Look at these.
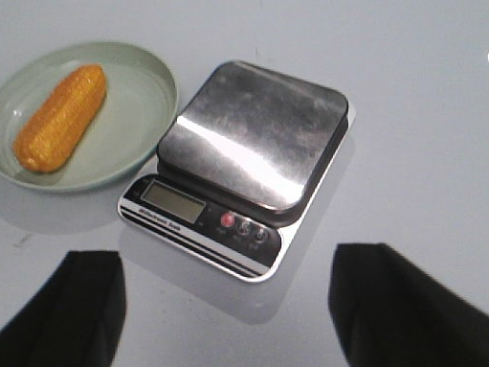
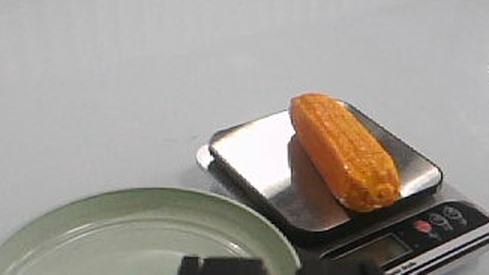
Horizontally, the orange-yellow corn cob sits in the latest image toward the right.
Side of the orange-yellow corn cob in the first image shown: left.
